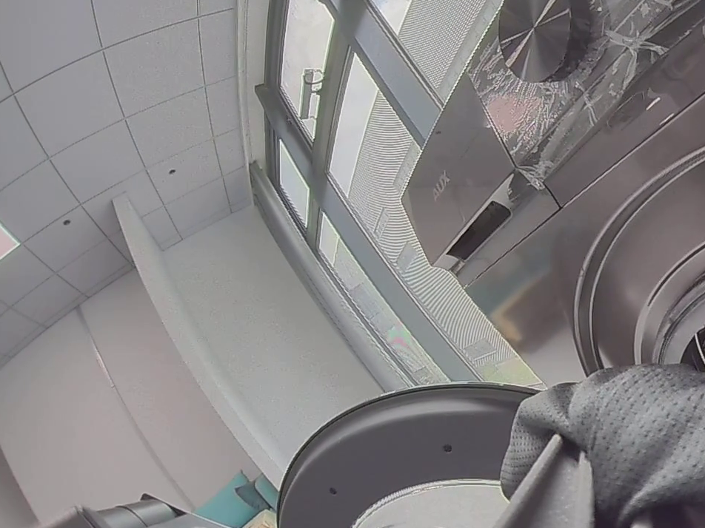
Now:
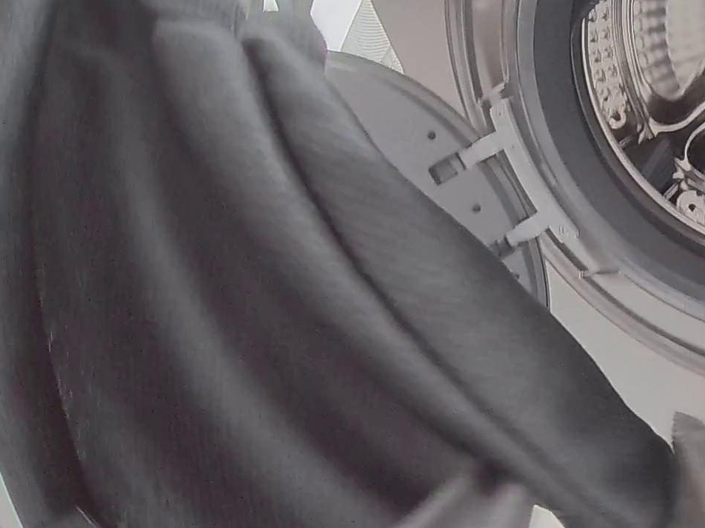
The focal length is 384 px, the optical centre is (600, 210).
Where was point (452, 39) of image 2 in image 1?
[582, 356]
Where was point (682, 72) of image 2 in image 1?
out of view
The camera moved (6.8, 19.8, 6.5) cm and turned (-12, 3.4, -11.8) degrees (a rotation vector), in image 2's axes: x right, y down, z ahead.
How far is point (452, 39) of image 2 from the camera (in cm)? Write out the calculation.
Same point in image 1: (582, 356)
Lens distortion: too large to triangulate
Depth by eye ≈ 29.6 cm
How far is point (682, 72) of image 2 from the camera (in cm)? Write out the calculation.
Same point in image 1: out of view, so can't triangulate
Depth by eye ≈ 50.4 cm
